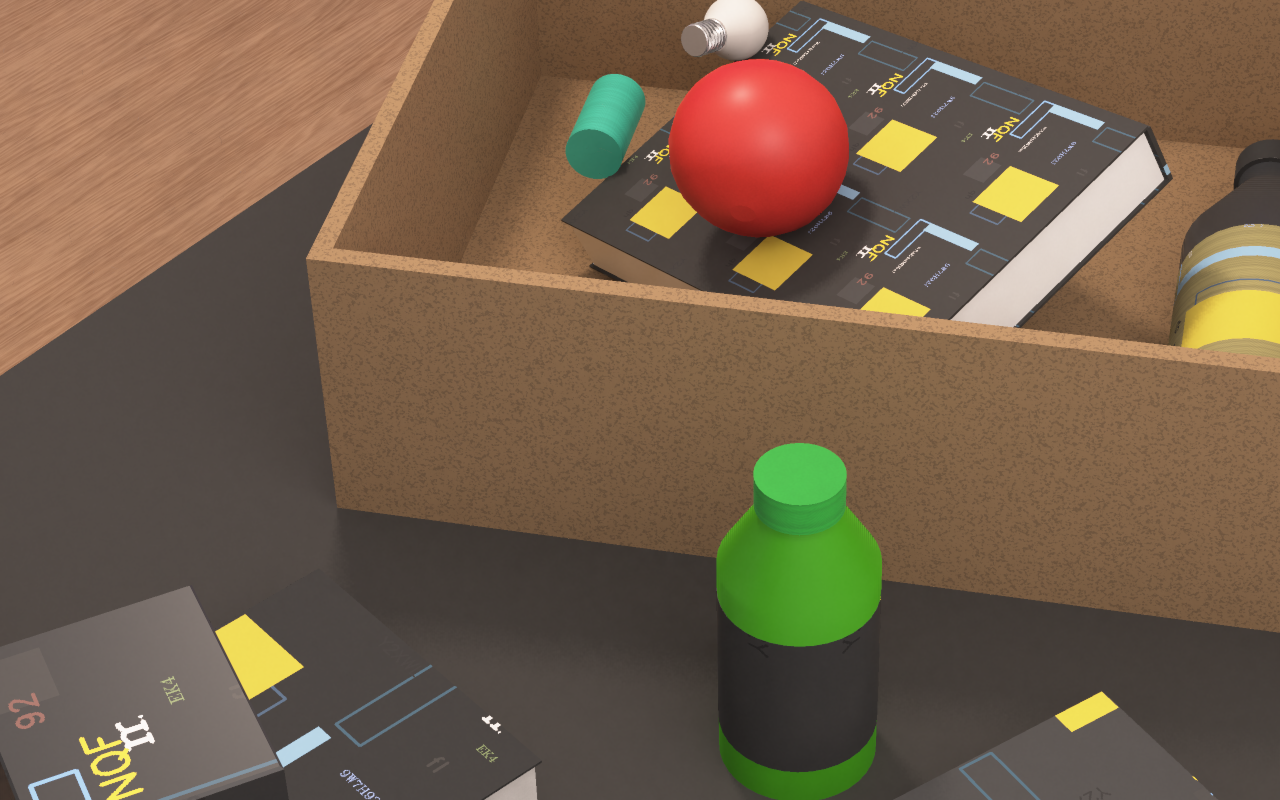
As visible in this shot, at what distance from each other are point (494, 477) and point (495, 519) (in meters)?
0.02

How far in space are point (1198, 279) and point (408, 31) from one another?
59.71 inches

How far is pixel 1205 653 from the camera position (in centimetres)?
107.6

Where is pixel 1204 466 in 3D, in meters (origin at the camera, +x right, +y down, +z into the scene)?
(0.195, 0.023, 1.041)

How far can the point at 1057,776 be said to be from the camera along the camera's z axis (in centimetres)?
99.1

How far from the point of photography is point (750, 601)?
0.97m

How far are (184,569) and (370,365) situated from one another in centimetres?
10.8

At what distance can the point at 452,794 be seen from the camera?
39.31 inches

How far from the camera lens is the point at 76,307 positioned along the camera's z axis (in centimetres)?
230.5

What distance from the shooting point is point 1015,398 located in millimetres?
1040

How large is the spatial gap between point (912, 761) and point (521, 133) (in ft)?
1.32

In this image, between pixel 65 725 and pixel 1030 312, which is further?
pixel 1030 312

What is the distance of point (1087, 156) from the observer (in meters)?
1.11

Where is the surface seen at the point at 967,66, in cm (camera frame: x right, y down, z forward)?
(12.9, -13.2, 118.7)

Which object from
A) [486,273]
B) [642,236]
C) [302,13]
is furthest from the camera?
[302,13]

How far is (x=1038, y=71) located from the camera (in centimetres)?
130.1

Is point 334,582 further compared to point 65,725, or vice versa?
point 334,582
